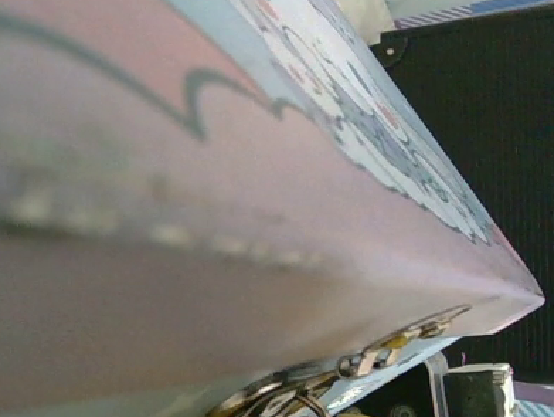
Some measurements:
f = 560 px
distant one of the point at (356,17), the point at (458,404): the point at (356,17)
